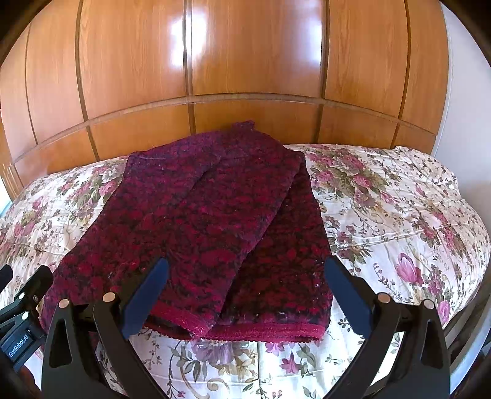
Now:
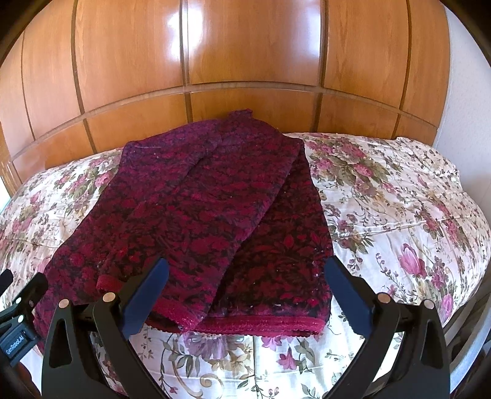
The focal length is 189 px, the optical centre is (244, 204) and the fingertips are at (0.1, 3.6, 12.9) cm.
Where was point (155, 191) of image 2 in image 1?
[162, 204]
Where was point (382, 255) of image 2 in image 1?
[380, 265]
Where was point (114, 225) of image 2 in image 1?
[121, 236]
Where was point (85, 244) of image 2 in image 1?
[92, 253]
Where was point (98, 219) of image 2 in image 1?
[104, 229]
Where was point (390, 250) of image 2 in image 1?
[387, 260]
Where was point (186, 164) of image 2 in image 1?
[191, 177]
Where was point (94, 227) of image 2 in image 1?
[100, 237]
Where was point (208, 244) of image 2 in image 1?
[216, 257]
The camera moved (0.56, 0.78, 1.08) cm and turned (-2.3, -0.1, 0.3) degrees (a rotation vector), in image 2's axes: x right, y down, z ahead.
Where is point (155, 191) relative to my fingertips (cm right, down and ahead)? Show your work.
Same point in image 1: (162, 204)
Lens distortion: small
With the camera's turn undone = (162, 204) rotated by (2.3, 0.1, -0.3) degrees = (162, 197)
Shift in x = 162 − 155 = 7 px, too small to triangulate
Depth by eye ≈ 27.9 cm
Right of the camera ≈ -14.3 cm
Down from the camera ≈ -1.9 cm
From the fingertips = (right, down, depth) − fingertips = (-14.3, -1.9, 27.9) − (0.1, 3.6, 12.9) = (-14.4, -5.5, 15.0) cm
If I closed now, would that point be between the fingertips? no
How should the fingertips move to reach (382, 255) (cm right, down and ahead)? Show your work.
Same point in image 1: (380, 265)
Lens distortion: too large to triangulate
Depth by eye ≈ 22.0 cm
Right of the camera ≈ 20.8 cm
Down from the camera ≈ 7.8 cm
From the fingertips = (right, down, depth) − fingertips = (20.8, 7.8, 22.0) − (0.1, 3.6, 12.9) = (20.7, 4.2, 9.1) cm
If I closed now, would that point be between the fingertips? no
